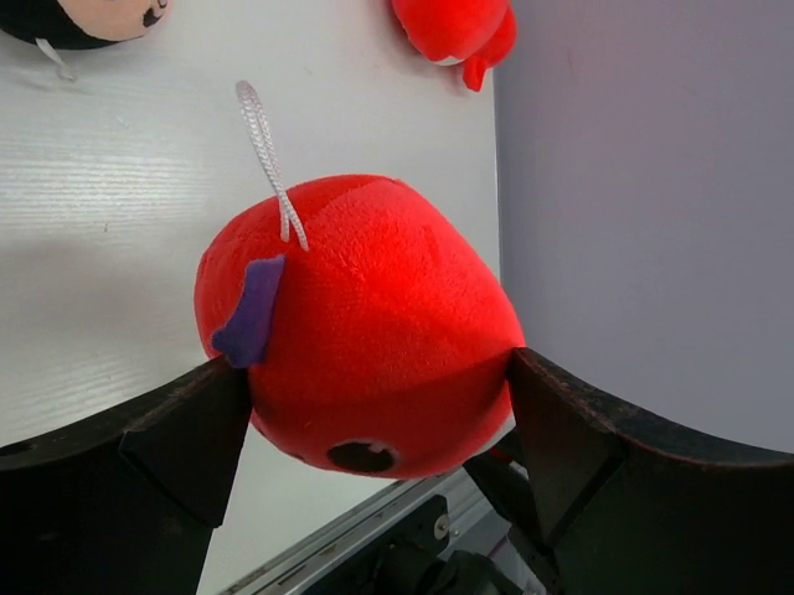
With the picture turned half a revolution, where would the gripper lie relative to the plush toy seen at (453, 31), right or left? right
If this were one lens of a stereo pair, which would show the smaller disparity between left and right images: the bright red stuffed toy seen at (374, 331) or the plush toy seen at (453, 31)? the plush toy
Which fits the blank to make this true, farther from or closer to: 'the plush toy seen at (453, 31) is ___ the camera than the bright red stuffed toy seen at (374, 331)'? farther from
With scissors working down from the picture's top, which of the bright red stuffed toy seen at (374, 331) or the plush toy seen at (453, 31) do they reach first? the plush toy
